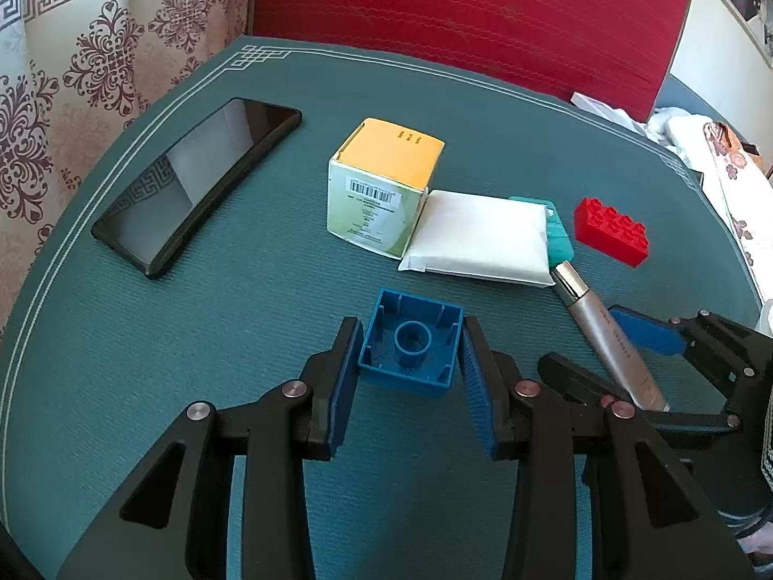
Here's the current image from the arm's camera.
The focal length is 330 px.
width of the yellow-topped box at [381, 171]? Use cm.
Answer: 4.5 cm
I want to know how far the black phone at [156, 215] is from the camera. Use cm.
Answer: 14.9 cm
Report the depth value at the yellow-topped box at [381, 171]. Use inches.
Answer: 5.5 in
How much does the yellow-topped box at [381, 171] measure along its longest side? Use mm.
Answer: 66 mm
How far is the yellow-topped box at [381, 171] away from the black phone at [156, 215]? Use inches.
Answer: 5.3 in
